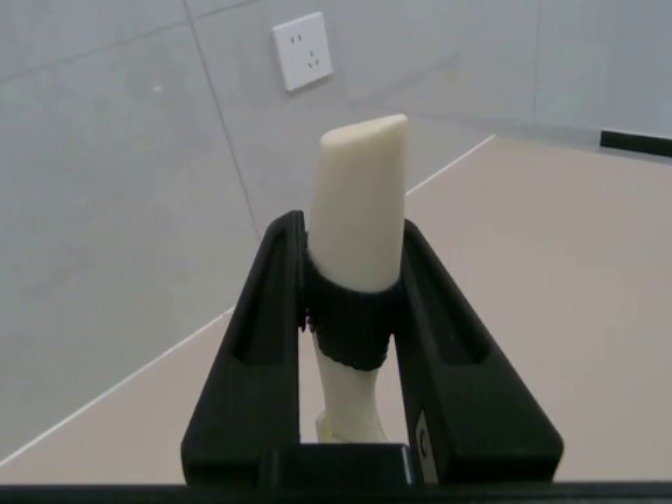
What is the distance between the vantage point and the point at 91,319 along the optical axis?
544 millimetres

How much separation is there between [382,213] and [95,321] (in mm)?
563

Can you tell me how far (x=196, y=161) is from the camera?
0.582 m

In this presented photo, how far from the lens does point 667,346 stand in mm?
548

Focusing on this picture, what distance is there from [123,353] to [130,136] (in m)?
0.281

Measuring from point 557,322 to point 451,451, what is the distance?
23.57 inches

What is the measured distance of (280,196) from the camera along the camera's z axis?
0.698 metres

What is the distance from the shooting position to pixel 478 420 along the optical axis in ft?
0.216

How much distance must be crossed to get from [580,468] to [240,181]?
0.513m

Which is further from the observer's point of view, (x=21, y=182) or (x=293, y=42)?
(x=293, y=42)

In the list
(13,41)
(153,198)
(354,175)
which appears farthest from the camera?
(153,198)

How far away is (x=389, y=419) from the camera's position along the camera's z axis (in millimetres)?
504

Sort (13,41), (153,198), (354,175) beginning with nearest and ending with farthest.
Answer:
(354,175), (13,41), (153,198)

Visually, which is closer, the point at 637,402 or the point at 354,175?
the point at 354,175

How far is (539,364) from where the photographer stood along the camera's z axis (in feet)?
1.783

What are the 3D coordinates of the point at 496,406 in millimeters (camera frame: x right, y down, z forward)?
(23, 23, 68)

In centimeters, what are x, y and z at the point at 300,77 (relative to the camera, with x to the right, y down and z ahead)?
(-5.0, -24.1, 63.8)

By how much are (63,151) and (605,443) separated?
624mm

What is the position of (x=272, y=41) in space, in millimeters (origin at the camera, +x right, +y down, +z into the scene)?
(-83, -272, 592)

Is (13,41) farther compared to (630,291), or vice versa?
(630,291)

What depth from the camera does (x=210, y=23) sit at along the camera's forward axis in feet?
1.757

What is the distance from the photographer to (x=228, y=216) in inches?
25.27

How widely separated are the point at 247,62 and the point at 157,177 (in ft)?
0.613
